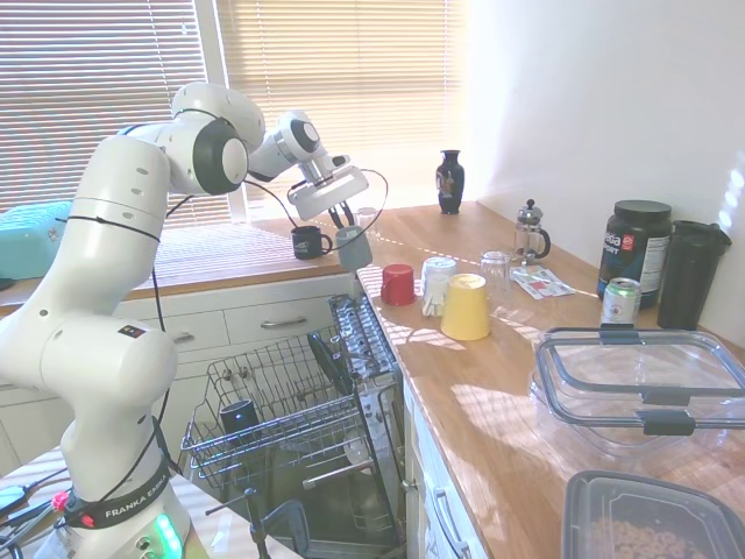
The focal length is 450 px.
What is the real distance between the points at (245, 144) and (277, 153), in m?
0.212
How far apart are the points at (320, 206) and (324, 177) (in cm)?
7.5
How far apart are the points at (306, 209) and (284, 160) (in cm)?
15.6
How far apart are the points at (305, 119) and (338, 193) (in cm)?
19.6
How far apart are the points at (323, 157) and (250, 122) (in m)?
0.329
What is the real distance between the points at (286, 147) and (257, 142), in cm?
17.3
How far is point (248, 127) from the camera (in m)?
0.816
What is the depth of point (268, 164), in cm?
105.6
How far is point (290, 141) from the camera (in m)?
1.023
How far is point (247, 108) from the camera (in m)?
0.813
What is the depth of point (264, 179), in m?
1.089
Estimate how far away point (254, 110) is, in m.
0.823
